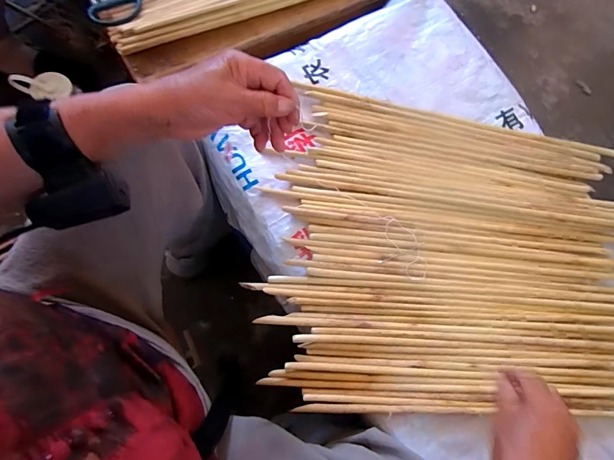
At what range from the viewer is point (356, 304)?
0.471 m

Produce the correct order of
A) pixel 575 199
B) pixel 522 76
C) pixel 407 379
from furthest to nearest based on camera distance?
pixel 522 76, pixel 575 199, pixel 407 379

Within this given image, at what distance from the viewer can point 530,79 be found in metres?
0.919

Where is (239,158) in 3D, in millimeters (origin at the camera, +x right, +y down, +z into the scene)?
(-92, -99, 526)

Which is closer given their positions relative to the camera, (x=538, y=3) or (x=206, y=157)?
(x=206, y=157)

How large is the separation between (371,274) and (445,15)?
45.4 centimetres

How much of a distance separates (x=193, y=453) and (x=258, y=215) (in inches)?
11.71

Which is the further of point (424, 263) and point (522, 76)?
point (522, 76)

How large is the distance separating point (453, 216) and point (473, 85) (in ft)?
0.743

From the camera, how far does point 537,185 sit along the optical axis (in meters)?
0.519

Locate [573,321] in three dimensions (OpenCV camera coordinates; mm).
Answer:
(364, 126, 471)

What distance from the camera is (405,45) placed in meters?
0.586

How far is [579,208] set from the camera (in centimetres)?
50.4

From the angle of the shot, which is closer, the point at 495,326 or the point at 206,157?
the point at 495,326

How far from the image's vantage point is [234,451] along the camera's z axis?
412mm

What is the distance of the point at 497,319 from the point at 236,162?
0.415 m

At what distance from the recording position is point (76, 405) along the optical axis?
0.802ft

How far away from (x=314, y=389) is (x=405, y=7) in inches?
23.49

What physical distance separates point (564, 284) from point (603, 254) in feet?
0.248

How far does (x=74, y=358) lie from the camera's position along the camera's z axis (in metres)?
0.269

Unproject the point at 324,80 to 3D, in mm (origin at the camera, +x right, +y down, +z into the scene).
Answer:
(28, -225, 564)

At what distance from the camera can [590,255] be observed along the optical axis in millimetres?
494

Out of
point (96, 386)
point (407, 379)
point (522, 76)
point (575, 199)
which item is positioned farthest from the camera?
point (522, 76)
